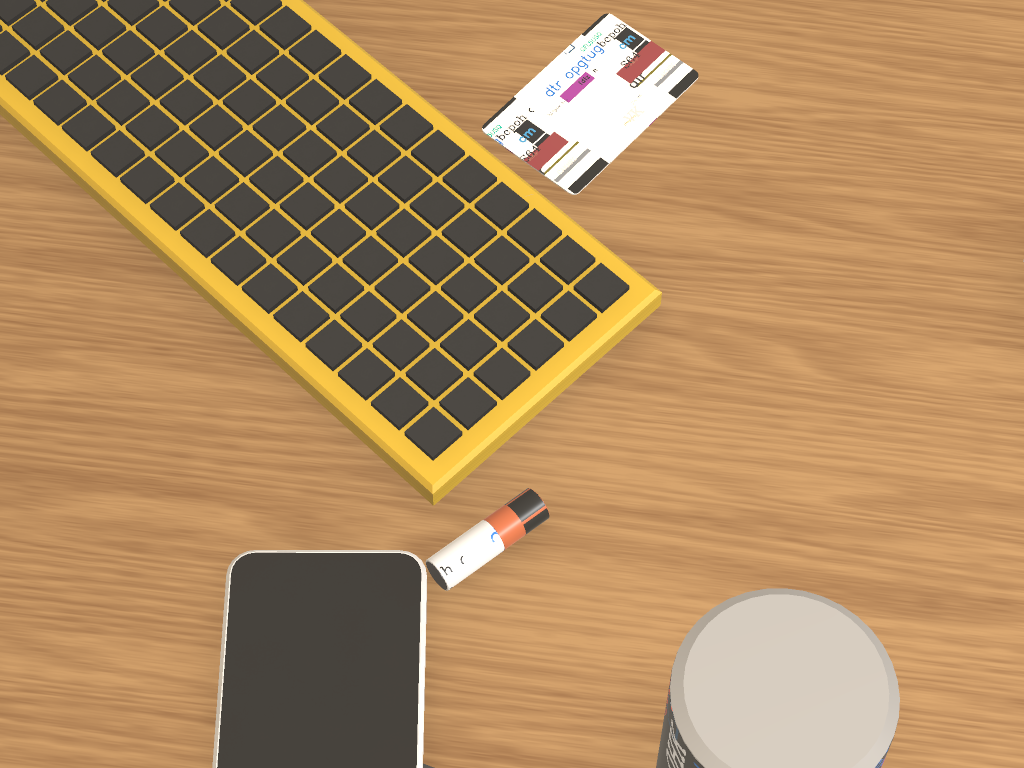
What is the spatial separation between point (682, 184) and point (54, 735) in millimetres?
346

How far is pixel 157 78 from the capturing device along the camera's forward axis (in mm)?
959

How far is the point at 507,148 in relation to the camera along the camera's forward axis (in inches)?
37.83

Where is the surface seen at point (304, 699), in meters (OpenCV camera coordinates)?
(-0.076, 0.116, 0.826)

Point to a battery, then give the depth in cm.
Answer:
(487, 539), 85.3 cm

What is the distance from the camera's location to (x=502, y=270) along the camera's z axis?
0.910 m

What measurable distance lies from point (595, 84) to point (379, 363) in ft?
0.577

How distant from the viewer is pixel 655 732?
829 mm

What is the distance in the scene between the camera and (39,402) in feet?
2.949

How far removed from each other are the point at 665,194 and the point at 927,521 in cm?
18.2

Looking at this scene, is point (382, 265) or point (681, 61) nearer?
point (382, 265)

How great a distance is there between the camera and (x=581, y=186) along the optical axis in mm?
951

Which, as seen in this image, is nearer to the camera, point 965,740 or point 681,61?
point 965,740

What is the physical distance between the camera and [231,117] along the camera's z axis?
37.35 inches

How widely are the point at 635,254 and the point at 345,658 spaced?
21.8 cm

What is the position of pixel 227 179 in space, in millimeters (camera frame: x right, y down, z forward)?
(-118, -85, 933)

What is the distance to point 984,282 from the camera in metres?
0.928

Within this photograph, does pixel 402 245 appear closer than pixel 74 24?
Yes
